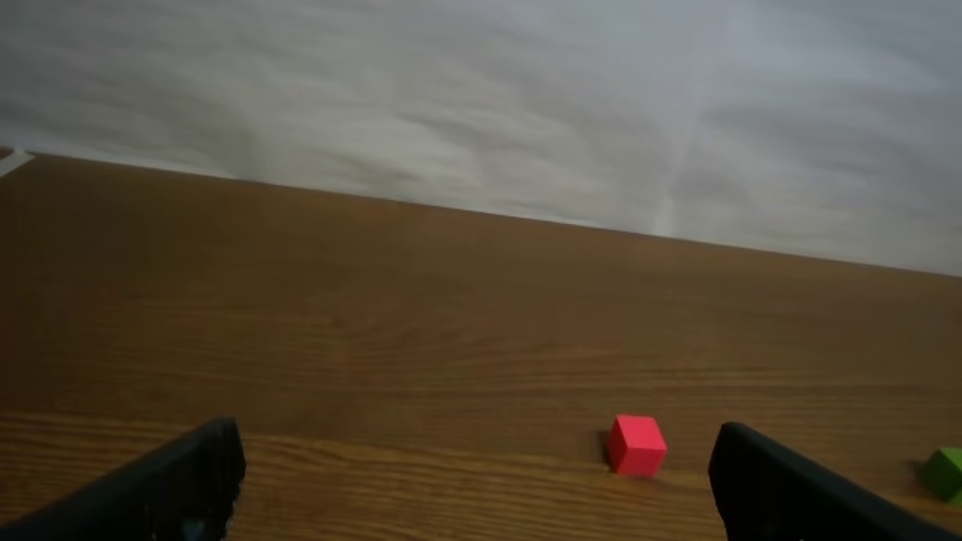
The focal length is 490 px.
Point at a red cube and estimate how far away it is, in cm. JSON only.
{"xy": [636, 442], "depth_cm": 30.4}
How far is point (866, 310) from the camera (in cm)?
55.5
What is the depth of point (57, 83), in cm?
56.5
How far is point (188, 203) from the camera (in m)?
0.54
